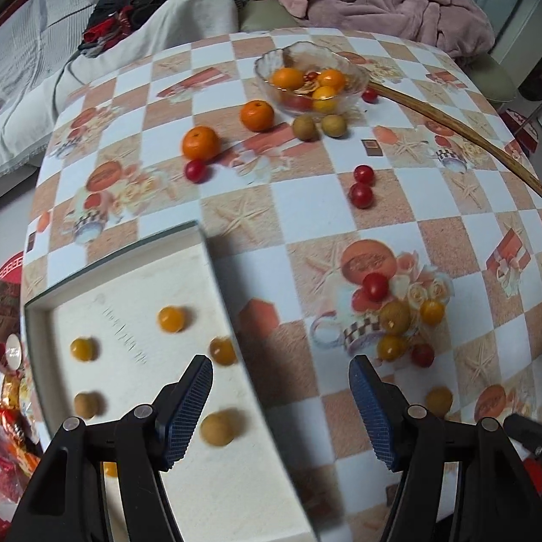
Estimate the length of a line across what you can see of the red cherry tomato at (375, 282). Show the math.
Real size ≈ 2.3 cm
Edges: (375, 272), (375, 301)
Size in pixels = 301 - 272 = 29 px
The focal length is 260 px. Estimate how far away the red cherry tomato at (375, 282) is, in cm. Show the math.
Distance = focal length × real size / size in pixels = 260 × 2.3 / 29 = 20.6 cm
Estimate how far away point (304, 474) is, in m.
0.183
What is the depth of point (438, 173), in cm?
24.1
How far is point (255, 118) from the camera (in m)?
0.223
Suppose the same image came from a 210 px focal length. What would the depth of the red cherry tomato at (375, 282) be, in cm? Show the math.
Distance = focal length × real size / size in pixels = 210 × 2.3 / 29 = 16.7 cm
